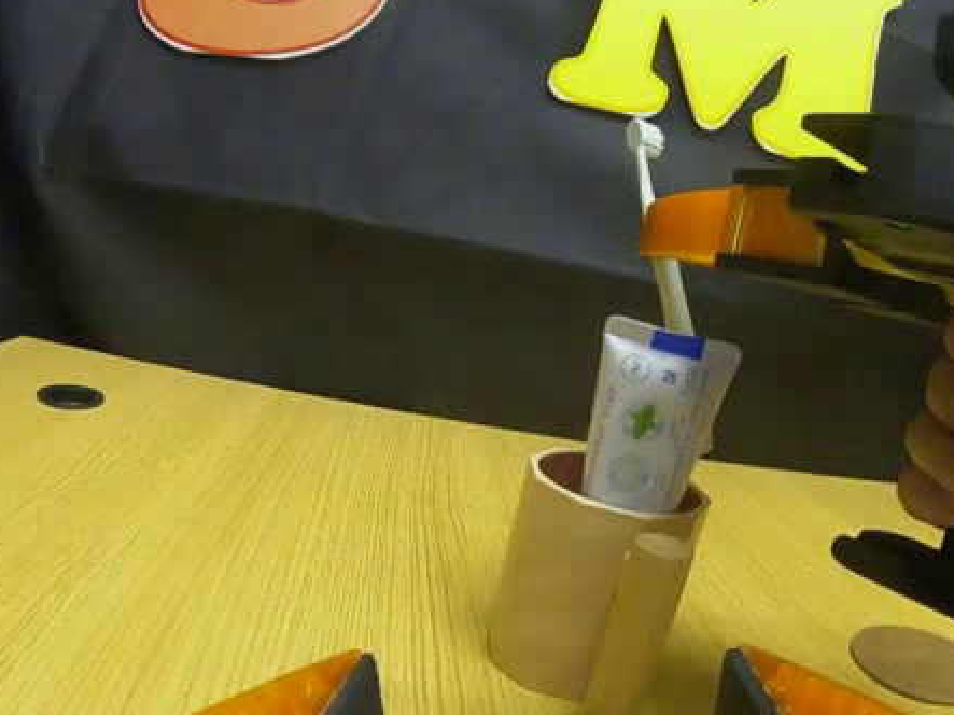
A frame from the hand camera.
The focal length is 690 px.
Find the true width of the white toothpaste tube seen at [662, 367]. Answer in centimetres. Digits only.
4.1
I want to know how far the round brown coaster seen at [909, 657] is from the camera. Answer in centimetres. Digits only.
31.0
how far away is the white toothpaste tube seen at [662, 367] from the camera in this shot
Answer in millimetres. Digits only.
228
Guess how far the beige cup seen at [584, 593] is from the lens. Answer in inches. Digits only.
9.5
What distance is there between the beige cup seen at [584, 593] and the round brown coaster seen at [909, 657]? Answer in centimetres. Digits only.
20.7
